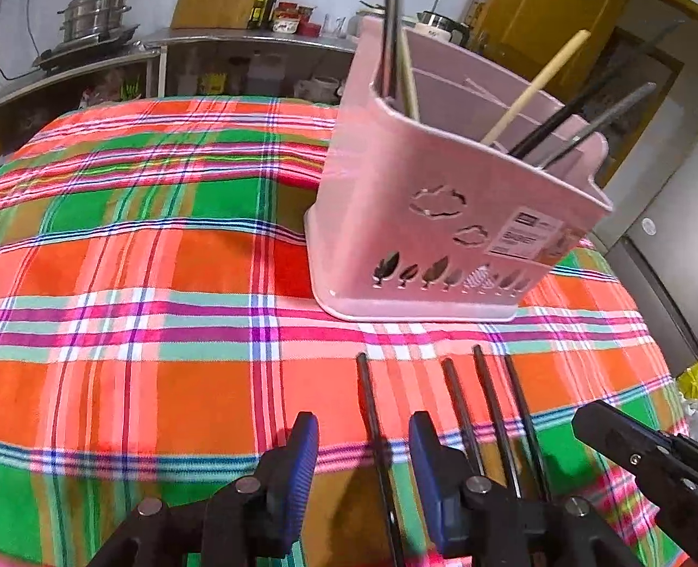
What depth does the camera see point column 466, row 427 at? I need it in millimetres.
About 148 mm.
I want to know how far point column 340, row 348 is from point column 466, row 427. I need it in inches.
About 3 in.
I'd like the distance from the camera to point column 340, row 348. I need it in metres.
Its depth is about 0.16 m.
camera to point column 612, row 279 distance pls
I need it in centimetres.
Depth: 31 cm.
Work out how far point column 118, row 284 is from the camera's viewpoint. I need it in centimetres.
Maybe 15 cm.
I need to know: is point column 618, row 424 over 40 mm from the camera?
yep
